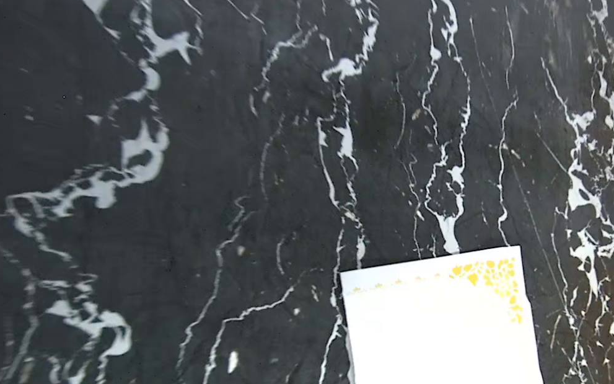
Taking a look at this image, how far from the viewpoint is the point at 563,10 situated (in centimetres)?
27.0

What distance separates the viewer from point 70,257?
18.9 centimetres

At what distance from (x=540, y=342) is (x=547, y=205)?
78 millimetres

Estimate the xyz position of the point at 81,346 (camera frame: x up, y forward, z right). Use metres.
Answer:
(-0.058, 0.180, -0.084)

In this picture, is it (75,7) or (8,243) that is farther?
(75,7)

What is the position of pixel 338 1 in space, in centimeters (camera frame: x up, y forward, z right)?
(9.4, 24.1, 2.0)

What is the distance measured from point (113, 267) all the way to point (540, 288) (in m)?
0.211

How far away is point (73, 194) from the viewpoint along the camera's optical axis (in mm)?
196

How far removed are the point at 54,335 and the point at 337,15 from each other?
7.43 inches

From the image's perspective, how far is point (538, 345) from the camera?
20.3 centimetres

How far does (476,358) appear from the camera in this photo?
192 millimetres

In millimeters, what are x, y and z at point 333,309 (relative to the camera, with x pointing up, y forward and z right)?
(-52, 195, 13)

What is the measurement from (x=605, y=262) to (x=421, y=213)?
0.422ft

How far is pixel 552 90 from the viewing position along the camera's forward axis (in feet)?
0.822

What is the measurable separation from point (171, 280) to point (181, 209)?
0.095 feet

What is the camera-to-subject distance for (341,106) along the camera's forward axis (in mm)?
225

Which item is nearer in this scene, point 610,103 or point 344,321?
point 344,321

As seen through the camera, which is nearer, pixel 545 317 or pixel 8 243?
pixel 8 243

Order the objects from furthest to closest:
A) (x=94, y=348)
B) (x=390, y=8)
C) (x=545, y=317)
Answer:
(x=390, y=8) → (x=545, y=317) → (x=94, y=348)

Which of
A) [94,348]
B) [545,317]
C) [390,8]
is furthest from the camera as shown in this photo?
[390,8]

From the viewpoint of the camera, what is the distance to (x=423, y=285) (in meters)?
0.201

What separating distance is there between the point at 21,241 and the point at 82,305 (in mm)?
32

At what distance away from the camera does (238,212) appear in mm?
202
